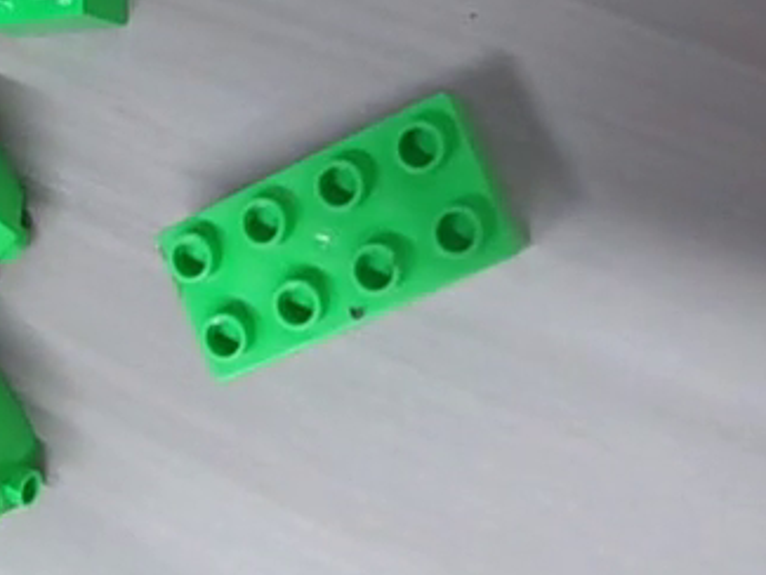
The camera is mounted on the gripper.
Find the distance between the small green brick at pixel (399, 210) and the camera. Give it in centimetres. 17.7 centimetres
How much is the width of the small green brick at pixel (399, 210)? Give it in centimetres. 3.1 centimetres
